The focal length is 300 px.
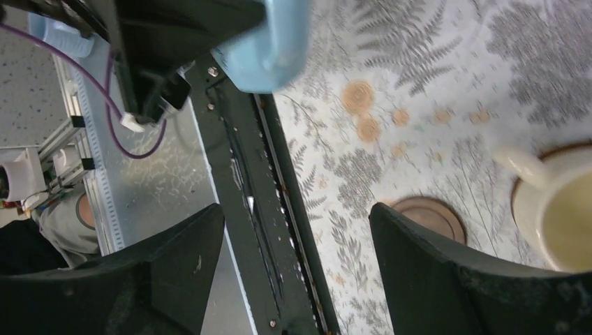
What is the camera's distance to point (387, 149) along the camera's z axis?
348mm

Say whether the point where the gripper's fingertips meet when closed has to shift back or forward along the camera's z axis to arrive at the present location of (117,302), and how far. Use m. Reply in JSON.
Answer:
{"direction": "back", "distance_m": 0.088}

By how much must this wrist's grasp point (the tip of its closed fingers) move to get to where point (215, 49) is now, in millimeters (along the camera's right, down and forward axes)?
(-52, -95, 42)

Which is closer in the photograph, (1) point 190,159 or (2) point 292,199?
(2) point 292,199

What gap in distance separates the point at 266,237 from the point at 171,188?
23.0cm

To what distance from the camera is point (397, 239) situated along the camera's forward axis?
0.355ft

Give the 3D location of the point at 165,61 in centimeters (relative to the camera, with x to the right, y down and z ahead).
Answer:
(-8.8, -7.2, 19.7)

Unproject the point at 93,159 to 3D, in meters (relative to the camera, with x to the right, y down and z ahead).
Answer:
(-0.493, -0.028, 0.720)

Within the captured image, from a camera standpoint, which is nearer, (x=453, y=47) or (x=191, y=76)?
(x=453, y=47)

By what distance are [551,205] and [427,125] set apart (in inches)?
5.75

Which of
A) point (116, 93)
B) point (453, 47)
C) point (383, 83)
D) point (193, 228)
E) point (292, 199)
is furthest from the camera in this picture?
point (116, 93)

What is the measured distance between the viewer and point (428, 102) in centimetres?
31.9

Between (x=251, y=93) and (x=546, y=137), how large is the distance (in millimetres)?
354

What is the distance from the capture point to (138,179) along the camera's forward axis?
0.62 metres

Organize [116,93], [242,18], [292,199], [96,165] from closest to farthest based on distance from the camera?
1. [242,18]
2. [292,199]
3. [116,93]
4. [96,165]

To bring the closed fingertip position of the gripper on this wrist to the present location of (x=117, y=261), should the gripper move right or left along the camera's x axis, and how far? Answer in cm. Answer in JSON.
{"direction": "left", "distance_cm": 4.6}

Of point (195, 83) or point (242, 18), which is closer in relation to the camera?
point (242, 18)

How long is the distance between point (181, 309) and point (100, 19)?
0.20 m

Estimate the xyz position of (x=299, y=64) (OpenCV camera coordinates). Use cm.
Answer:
(0.1, -7.1, 20.0)

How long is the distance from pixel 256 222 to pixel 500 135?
1.091 ft

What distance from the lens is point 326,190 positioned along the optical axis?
1.296 feet

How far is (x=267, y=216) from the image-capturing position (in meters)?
0.45

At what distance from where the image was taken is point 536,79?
0.886ft

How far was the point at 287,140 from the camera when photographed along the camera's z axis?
0.42 meters

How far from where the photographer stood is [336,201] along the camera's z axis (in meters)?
0.39

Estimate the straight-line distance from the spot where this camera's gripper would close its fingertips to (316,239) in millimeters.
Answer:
270

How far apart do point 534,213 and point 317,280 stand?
0.29 m
